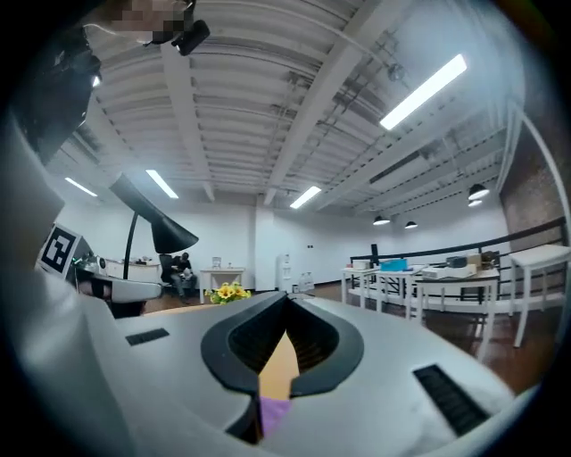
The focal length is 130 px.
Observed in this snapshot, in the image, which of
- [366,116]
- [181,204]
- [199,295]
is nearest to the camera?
[366,116]

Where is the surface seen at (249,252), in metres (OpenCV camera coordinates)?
(-1.087, 0.701, 3.701)

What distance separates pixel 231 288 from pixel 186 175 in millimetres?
3404

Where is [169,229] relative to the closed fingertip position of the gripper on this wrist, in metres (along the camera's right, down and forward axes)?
(-0.303, -0.046, 0.184)

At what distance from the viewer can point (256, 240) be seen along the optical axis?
143.28 inches

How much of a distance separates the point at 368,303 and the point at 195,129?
4150 mm

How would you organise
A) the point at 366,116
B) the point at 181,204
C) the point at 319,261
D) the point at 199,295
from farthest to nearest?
1. the point at 319,261
2. the point at 181,204
3. the point at 199,295
4. the point at 366,116

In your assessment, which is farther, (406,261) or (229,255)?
(229,255)

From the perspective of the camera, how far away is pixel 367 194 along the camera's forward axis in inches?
155.21

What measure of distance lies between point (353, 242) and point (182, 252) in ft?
18.766

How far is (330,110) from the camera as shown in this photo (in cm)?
147.1

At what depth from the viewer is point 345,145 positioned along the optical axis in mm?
2126

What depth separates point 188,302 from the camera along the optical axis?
2194 millimetres

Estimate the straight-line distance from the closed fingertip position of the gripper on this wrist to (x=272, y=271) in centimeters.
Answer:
373.7

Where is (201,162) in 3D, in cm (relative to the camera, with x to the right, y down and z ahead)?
(-157.7, -117.2, 208.0)

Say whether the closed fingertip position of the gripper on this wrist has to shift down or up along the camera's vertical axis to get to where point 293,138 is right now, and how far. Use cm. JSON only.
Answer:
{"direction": "up", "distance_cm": 129.3}

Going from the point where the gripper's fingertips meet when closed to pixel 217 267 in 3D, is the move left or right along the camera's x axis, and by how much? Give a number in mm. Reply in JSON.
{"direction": "left", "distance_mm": 1617}

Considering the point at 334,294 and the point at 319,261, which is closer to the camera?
the point at 334,294

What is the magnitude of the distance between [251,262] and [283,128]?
128.38 inches

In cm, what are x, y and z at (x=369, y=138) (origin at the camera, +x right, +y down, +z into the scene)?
(142.4, -154.2, 189.7)

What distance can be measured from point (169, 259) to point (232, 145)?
3.057 meters

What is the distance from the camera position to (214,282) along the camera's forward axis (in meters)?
3.218

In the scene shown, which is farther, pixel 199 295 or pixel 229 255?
pixel 229 255

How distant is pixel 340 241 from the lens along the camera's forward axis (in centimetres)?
476.8

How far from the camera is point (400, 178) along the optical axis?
250.0 centimetres

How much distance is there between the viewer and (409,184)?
9.549 ft

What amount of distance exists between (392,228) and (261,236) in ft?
19.420
